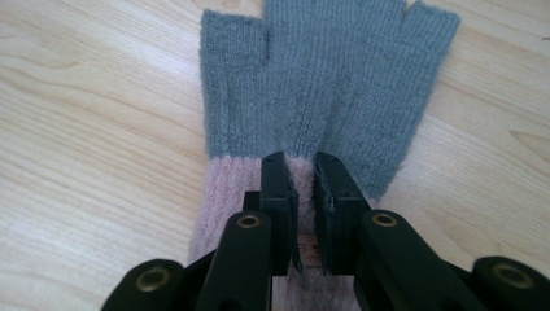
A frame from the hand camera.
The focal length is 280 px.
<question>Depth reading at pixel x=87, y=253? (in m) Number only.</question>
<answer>0.127</answer>
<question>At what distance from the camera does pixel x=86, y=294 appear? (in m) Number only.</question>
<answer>0.123</answer>
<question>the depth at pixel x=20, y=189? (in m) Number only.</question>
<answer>0.131</answer>
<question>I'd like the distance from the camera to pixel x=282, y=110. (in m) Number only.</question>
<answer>0.114</answer>
